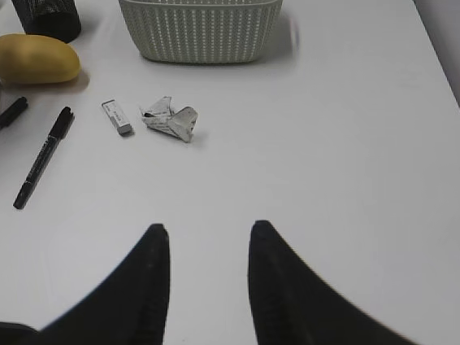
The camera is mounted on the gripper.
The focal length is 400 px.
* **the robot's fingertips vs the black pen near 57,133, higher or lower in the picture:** Lower
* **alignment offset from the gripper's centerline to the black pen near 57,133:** Left: 7 inches, down: 3 inches
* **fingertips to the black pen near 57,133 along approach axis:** 13 inches
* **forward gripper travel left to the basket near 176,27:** 16 inches
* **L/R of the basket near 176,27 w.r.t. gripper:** Left
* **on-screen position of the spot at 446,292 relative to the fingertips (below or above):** Below
